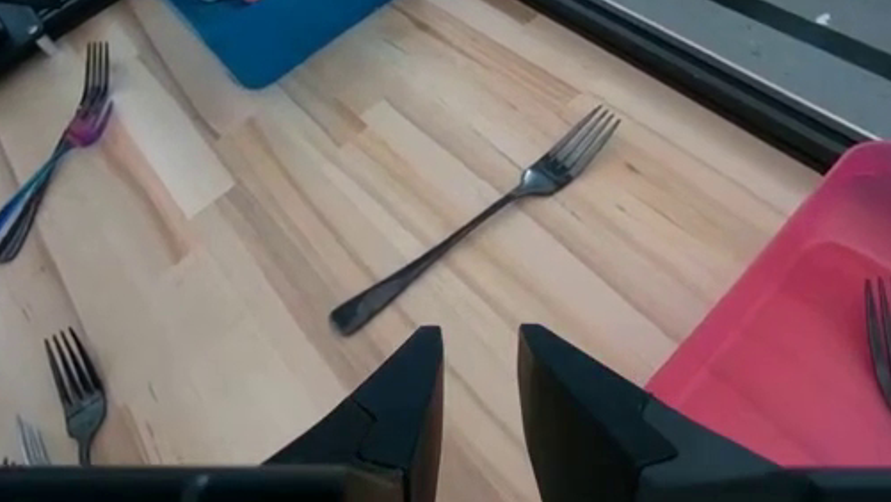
The red tray at pixel column 765, row 376 within 10 centimeters of the fingers' ends? Format: JSON
=> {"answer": false}
In the wrist-mounted camera's picture, how far above or below the tool's aim does the dark grey fork at pixel column 70, row 362 appear? In cm, please. Format: JSON Positive means up.
=> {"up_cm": -13.5}
Side of the dark grey fork at pixel column 70, row 362 with respect to the end effector: left or right? Format: JSON
=> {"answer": "left"}
Is the dark grey fork at pixel column 70, row 362 still farther away than 10 centimeters along the line the tool tip is pointing? Format: JSON
=> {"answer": true}
